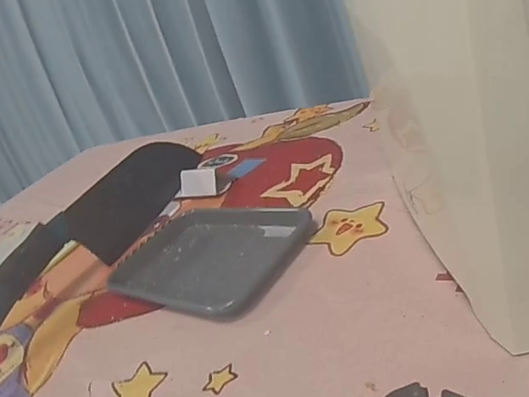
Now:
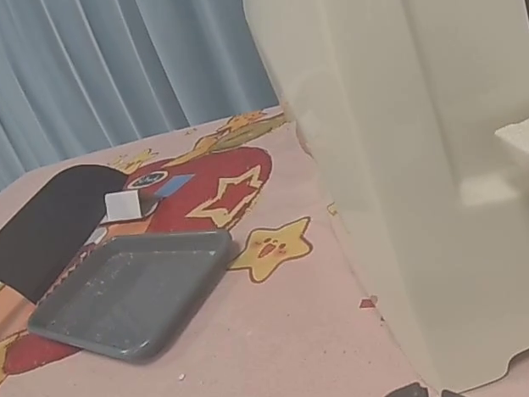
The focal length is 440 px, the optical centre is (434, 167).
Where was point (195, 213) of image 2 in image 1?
[270, 193]
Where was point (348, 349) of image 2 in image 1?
[426, 315]
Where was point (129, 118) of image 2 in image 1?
[186, 105]
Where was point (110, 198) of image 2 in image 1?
[185, 174]
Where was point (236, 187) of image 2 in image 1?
[309, 173]
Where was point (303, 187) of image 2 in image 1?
[376, 176]
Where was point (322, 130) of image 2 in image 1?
[440, 115]
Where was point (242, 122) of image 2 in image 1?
[309, 114]
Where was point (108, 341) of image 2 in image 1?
[191, 299]
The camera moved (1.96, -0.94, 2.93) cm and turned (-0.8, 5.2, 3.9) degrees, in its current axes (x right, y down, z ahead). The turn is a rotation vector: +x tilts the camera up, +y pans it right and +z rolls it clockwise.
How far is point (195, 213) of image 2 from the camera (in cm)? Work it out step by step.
Match in image 1: (270, 193)
Lens distortion: too large to triangulate
Depth by eye ≈ 34.3 cm
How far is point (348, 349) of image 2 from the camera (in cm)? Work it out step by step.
Match in image 1: (426, 315)
Lens distortion: too large to triangulate
Depth by eye ≈ 18.7 cm
